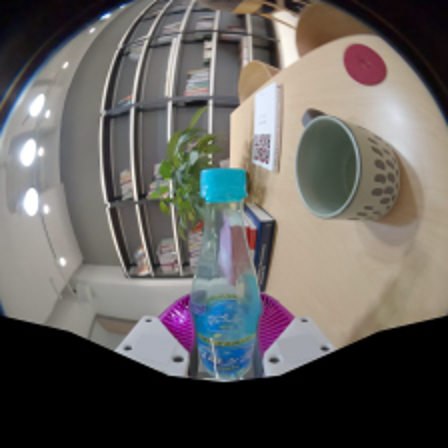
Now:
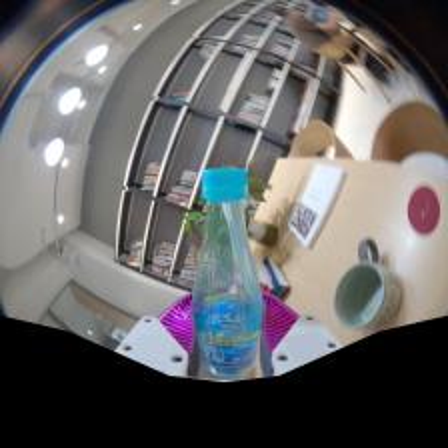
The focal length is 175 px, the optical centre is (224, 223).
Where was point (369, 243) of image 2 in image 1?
[310, 112]
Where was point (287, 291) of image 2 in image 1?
[273, 226]
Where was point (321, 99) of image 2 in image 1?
[259, 51]
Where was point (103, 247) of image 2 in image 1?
[110, 269]
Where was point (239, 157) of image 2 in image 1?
[199, 131]
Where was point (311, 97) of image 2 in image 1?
[248, 52]
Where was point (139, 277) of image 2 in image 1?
[153, 282]
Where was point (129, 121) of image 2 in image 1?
[88, 144]
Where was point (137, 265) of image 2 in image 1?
[147, 272]
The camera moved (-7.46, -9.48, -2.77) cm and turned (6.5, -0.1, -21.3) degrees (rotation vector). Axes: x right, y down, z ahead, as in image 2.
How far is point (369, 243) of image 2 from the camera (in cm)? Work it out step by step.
Same point in image 1: (310, 112)
Lens distortion: too large to triangulate
Depth ≈ 18.7 cm
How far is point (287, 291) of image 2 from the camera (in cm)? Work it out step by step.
Same point in image 1: (273, 226)
Lens distortion: too large to triangulate
Depth ≈ 46.4 cm
